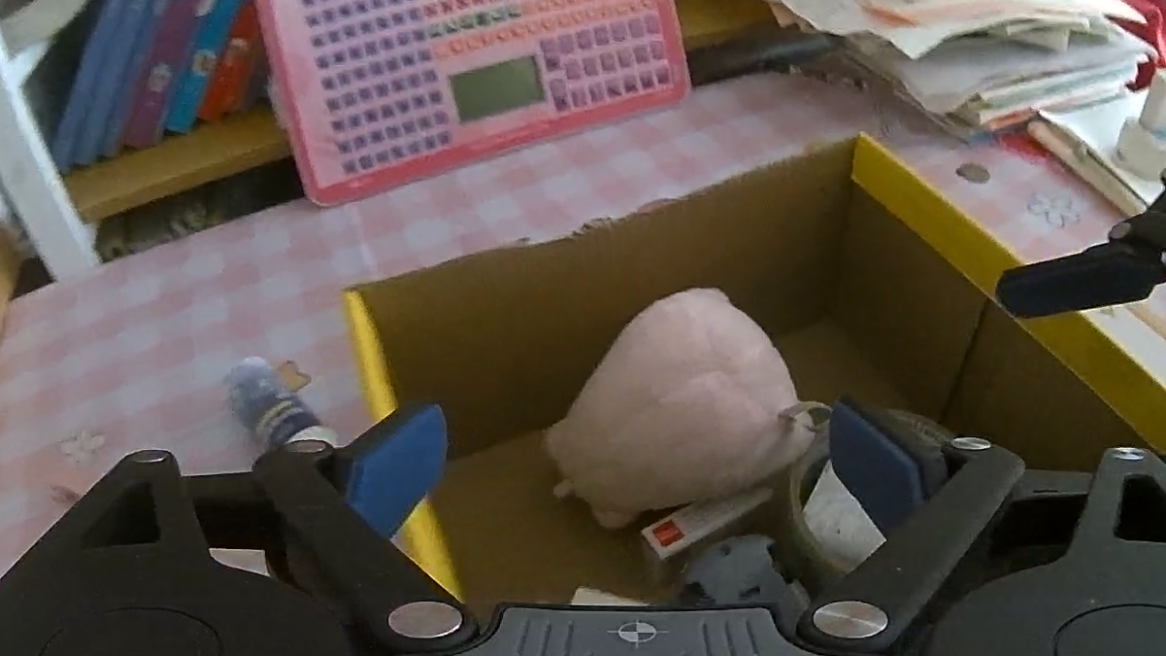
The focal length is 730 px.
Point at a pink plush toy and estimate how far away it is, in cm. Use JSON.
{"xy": [686, 387], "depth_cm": 24.7}
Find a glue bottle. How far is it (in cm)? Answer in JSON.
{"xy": [270, 407], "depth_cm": 31.4}
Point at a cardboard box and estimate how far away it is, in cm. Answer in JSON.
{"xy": [930, 199], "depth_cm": 29.2}
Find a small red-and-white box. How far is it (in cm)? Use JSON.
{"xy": [702, 526], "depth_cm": 26.4}
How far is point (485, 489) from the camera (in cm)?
31.4
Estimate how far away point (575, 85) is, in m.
0.553
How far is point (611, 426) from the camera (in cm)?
26.1
